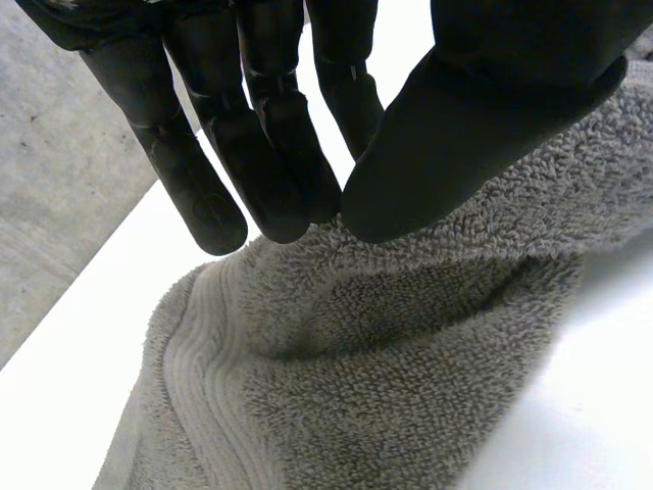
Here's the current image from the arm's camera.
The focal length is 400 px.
Question: Is the surface at [119, 212] or is the surface at [19, 153] the farther one from the camera?
Answer: The surface at [119, 212].

Question: Can you tell how far the surface at [52, 296] is from the camera?
Answer: Approximately 51.4 cm.

Question: distance camera the surface at [130, 140]
Answer: Estimated at 62.2 cm.

Question: Please determine how far apart the surface at [119, 212] and the surface at [130, 140] are.
Answer: About 11.9 cm, straight-line.

Question: How far from the surface at [52, 296] is the surface at [19, 153]?
Answer: About 18.6 cm, straight-line.

Question: Between the surface at [7, 176] and the surface at [44, 71], how far is it?
Answer: approx 15.6 cm

